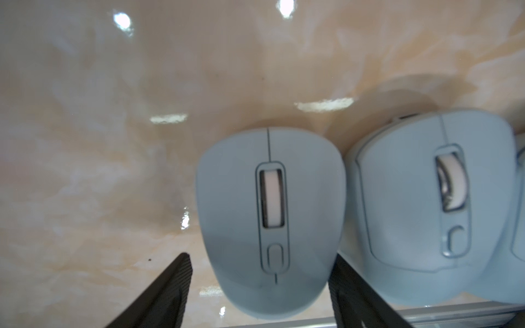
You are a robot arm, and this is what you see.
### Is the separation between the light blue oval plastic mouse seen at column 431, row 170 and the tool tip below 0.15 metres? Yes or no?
yes

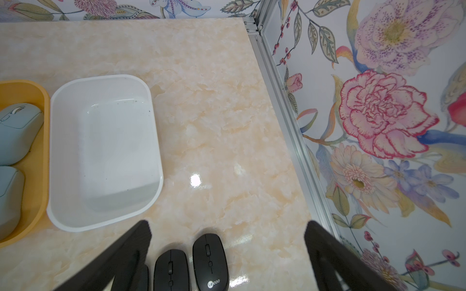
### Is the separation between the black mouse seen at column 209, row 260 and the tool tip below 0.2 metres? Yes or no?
no

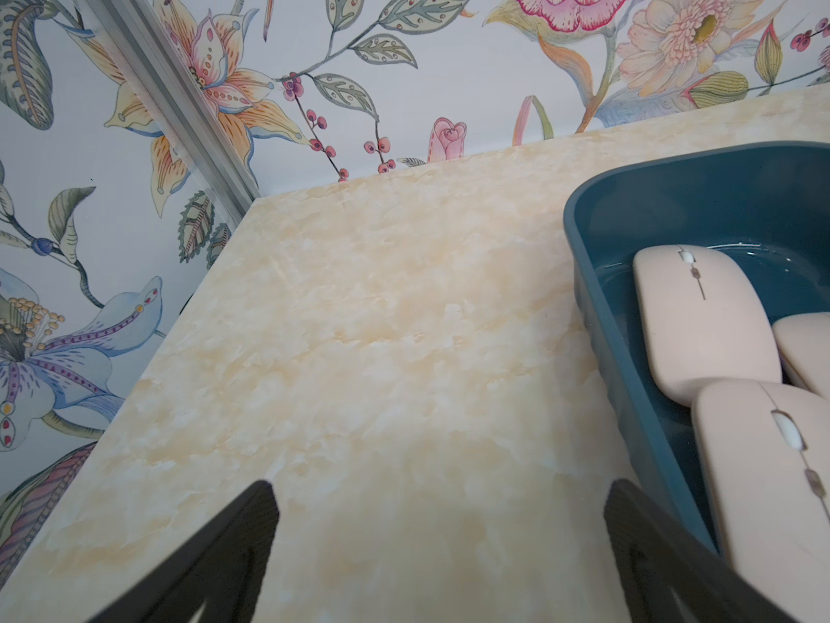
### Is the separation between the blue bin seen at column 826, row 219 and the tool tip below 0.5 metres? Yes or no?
yes

